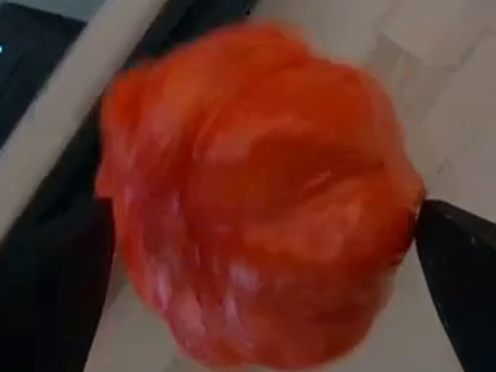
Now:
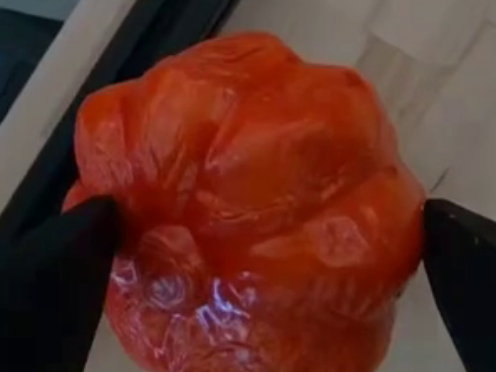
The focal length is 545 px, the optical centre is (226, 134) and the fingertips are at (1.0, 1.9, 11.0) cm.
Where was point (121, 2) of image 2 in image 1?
[152, 0]
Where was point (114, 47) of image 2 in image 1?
[144, 45]
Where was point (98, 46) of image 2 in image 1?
[126, 44]
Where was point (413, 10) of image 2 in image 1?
[419, 15]
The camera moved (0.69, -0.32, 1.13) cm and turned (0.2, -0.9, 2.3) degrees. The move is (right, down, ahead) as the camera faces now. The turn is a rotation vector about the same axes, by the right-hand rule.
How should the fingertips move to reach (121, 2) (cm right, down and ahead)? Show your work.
Same point in image 1: (152, 0)
Lens distortion: small
Corrected for the turn = (152, 0) rotated by (-0.2, 0.9, -2.3) degrees = (155, 5)
Disparity in x = 155 − 121 = 34 px
Pixels from centre = 155 − 226 = -71 px
Depth = (focal length × move right − pixels from centre × move ahead) / disparity = (545 × 0.69 − (-71) × 1.13) / 34 = (376.05 − (-80.23)) / 34 = 456.28 / 34 = 13.4 cm
Right of the camera = (x − centre x) × depth / focal length = (121 − 226) × 13.4 / 545 = -2.6 cm
Down from the camera = (y − centre y) × depth / focal length = (2 − 134) × 13.4 / 545 = -3.2 cm
From the fingertips = (right, down, depth) − fingertips = (-2.6, -3.2, 13.4) − (1.0, 1.9, 11.0) = (-3.6, -5.1, 2.4) cm
Would the fingertips close on that exact spot? no
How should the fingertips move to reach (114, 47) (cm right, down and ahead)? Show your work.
Same point in image 1: (144, 45)
Lens distortion: small
Corrected for the turn = (144, 45) rotated by (-0.2, 0.9, -2.3) degrees = (149, 50)
Disparity in x = 149 − 114 = 35 px
Pixels from centre = 149 − 226 = -77 px
Depth = (focal length × move right − pixels from centre × move ahead) / disparity = (545 × 0.69 − (-77) × 1.13) / 35 = (376.05 − (-87.01)) / 35 = 463.06 / 35 = 13.2 cm
Right of the camera = (x − centre x) × depth / focal length = (114 − 226) × 13.2 / 545 = -2.7 cm
Down from the camera = (y − centre y) × depth / focal length = (47 − 134) × 13.2 / 545 = -2.1 cm
From the fingertips = (right, down, depth) − fingertips = (-2.7, -2.1, 13.2) − (1.0, 1.9, 11.0) = (-3.7, -4.0, 2.2) cm
Would the fingertips close on that exact spot? no
